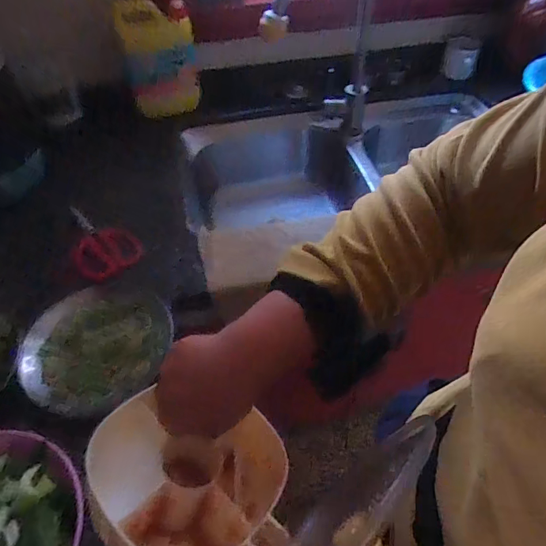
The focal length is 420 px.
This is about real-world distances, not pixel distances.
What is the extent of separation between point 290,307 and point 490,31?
108.9 cm

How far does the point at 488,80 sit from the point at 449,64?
3.86 inches

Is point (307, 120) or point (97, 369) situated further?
point (307, 120)

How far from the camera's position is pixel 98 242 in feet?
2.333

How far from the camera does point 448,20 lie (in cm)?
99.9

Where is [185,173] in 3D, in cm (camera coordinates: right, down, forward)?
(-19.1, -21.7, 92.3)

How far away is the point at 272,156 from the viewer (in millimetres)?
1097

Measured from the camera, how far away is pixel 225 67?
924 mm

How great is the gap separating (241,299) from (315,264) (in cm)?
37.2

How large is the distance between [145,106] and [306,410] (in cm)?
82.8

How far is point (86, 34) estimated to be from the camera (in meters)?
0.875

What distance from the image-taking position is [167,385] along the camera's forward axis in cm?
32.9

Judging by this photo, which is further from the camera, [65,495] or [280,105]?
[280,105]

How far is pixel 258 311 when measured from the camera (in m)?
0.316

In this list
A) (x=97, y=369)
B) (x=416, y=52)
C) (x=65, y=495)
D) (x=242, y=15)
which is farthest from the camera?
(x=416, y=52)

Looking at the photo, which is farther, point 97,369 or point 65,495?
point 97,369

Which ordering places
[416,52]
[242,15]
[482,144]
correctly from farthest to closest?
[416,52] > [242,15] > [482,144]

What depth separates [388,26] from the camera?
1.010 meters

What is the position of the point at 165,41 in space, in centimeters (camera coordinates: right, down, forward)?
(-21.4, -45.9, 84.3)

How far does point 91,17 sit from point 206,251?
0.562m

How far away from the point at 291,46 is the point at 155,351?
0.752m

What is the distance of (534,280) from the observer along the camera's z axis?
0.620ft

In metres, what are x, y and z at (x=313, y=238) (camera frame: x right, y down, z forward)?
(0.067, -0.058, 0.708)
